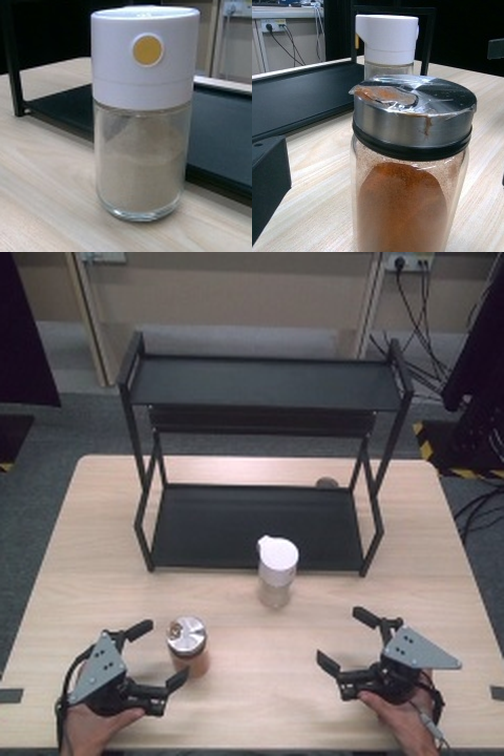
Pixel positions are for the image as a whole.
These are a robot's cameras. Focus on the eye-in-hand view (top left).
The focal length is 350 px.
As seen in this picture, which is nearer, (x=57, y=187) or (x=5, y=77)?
(x=57, y=187)

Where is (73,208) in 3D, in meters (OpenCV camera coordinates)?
(-0.037, 0.058, 0.241)

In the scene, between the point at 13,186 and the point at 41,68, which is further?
the point at 41,68

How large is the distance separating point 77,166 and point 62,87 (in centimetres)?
24.8

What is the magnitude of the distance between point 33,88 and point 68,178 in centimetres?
27.3

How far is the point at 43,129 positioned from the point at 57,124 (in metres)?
0.017

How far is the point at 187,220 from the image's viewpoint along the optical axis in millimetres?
233

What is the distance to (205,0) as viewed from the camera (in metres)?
1.620

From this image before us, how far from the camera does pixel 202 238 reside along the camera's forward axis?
0.217 m

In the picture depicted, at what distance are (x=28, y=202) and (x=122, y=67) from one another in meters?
0.122

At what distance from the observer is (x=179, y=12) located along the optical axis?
0.200m

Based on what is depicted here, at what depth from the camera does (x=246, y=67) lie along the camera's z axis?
161.0 cm

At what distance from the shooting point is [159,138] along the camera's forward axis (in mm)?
213

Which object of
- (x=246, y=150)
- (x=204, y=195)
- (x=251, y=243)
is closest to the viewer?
(x=251, y=243)

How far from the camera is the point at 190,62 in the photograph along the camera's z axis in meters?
0.205

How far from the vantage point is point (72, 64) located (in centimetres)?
65.8

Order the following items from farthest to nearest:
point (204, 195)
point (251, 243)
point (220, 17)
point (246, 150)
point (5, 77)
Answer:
point (220, 17)
point (5, 77)
point (246, 150)
point (204, 195)
point (251, 243)

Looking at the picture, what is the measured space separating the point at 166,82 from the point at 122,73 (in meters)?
0.024

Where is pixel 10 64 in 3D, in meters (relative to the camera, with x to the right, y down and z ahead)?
(-0.126, -0.068, 0.377)

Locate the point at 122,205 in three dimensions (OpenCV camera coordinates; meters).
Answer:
(-0.003, 0.052, 0.228)

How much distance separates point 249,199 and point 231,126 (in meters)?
0.127

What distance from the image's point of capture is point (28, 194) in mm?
256

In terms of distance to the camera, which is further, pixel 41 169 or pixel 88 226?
pixel 41 169
